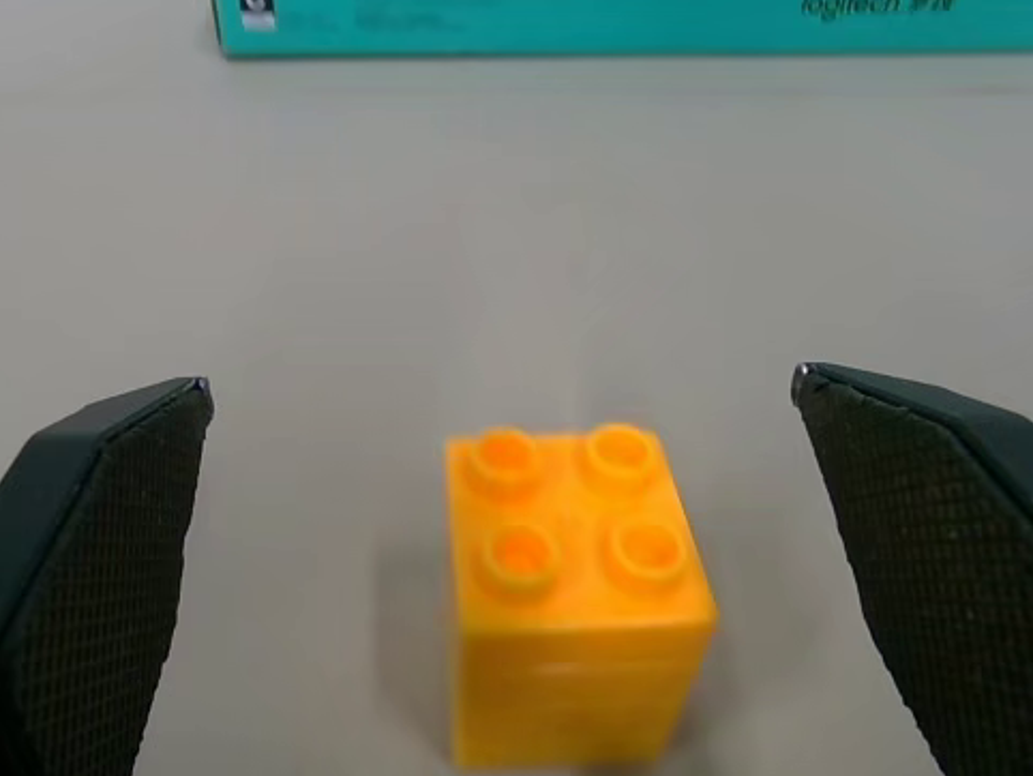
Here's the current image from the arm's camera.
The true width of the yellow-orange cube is 3 cm.
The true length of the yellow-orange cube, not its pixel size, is 5 cm.
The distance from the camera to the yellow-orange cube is 10 cm.
